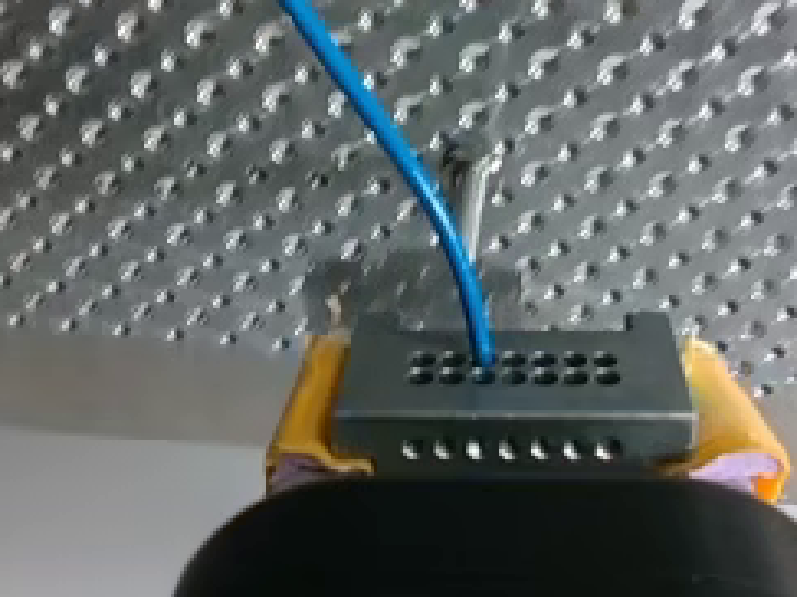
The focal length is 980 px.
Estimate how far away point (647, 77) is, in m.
0.289
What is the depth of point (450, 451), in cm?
11.2
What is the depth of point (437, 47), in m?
0.288
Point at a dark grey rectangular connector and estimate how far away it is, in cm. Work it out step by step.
Pixel: (578, 405)
Endpoints: (339, 393), (690, 393)
Size in the image = 690 - 339 = 351 px
Real size ~ 4.0 cm
Depth = focal length * real size / size in the image = 980 * 4.0 / 351 = 11.2 cm
